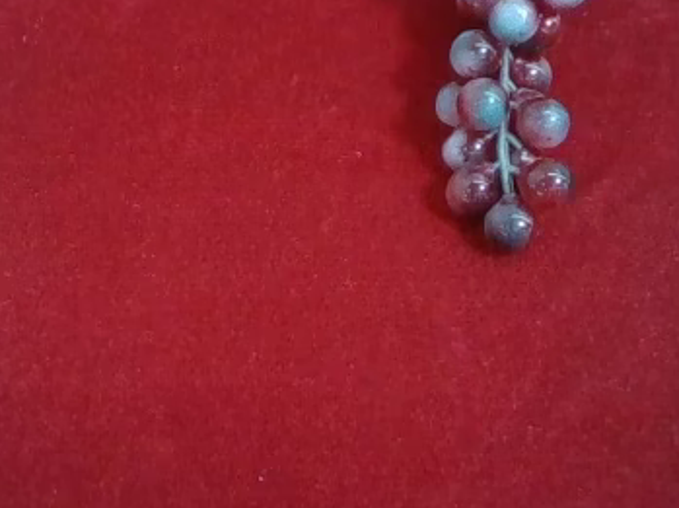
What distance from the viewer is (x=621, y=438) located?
1.281 feet

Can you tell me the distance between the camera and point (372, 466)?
1.245 ft

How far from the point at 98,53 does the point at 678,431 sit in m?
0.26

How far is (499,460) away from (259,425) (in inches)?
3.02

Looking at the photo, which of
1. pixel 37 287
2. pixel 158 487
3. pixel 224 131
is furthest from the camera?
pixel 224 131

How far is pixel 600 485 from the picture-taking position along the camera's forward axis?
381 mm

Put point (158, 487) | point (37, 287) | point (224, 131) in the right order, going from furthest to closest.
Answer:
point (224, 131) > point (37, 287) > point (158, 487)

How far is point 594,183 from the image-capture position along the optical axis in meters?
0.44

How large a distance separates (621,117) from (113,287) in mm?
202

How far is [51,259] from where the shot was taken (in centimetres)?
41.4

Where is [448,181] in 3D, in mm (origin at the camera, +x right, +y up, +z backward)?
(39, 26, -430)

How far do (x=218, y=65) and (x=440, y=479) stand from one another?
0.616 feet

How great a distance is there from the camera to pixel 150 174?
17.19 inches

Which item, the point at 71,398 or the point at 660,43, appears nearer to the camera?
the point at 71,398

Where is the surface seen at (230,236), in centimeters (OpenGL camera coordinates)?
(-3.9, 0.6, -42.4)

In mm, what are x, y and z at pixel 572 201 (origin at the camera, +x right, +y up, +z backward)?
(84, 19, -439)

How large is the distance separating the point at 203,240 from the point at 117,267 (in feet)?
0.10

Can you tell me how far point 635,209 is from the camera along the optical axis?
1.440ft

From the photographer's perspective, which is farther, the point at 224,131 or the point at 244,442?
the point at 224,131

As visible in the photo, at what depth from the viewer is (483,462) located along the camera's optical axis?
0.38 meters

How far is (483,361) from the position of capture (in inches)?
15.83

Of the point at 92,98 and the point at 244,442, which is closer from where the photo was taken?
the point at 244,442

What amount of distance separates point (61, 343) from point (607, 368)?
182mm
